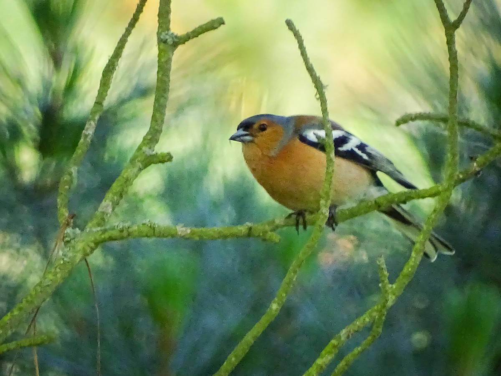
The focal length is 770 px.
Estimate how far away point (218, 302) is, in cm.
36.6
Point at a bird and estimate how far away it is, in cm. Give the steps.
Location: (306, 166)
Opposite edges: (237, 127), (453, 249)
Span in the image = √((453 − 237)² + (249 − 127)²) = 248 px
Physical span ≈ 13.7 cm
Distance from the camera = focal length × physical span / span in the image = 770 × 13.7 / 248 = 42.5 cm
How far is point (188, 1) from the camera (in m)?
0.44
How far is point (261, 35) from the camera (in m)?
0.45
